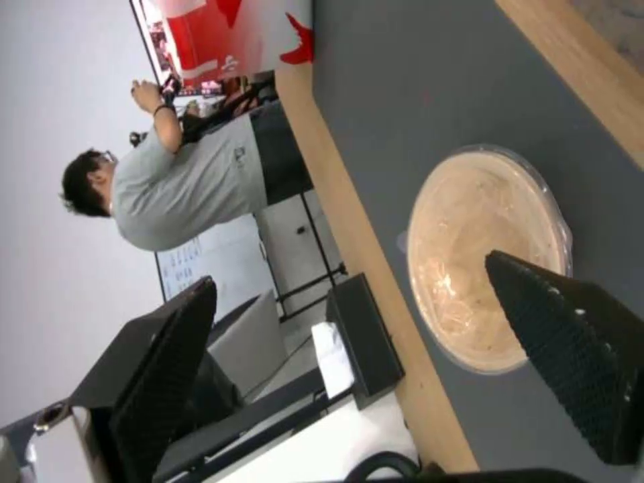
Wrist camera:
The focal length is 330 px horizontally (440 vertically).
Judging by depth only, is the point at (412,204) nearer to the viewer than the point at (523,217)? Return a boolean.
False
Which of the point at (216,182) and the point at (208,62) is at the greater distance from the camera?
The point at (216,182)
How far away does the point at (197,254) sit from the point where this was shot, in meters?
3.05 metres
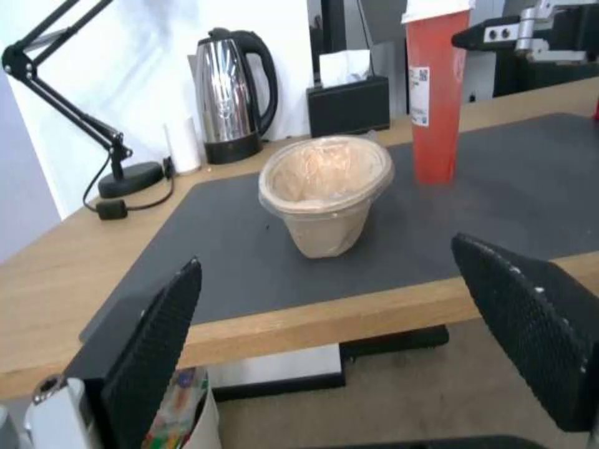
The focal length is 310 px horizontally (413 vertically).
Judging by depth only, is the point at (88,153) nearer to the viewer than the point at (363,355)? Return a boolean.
True
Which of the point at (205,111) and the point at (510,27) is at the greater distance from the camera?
The point at (205,111)
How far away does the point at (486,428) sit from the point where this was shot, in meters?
1.01 metres
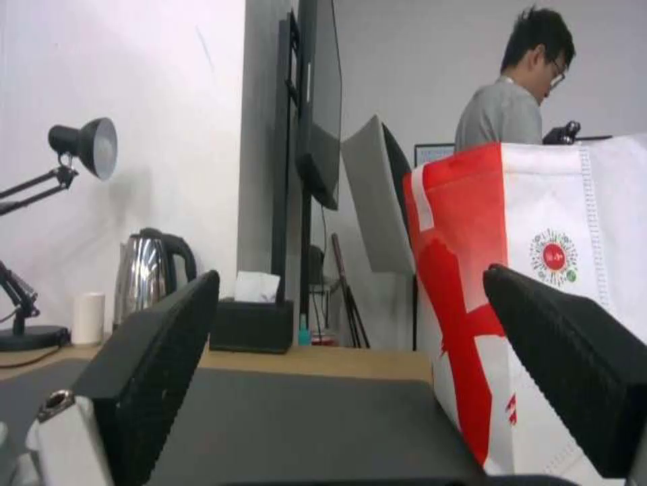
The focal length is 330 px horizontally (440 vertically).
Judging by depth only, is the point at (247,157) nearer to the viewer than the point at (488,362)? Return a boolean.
False
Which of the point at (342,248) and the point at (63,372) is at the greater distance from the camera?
The point at (342,248)
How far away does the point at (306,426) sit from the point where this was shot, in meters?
0.48 metres
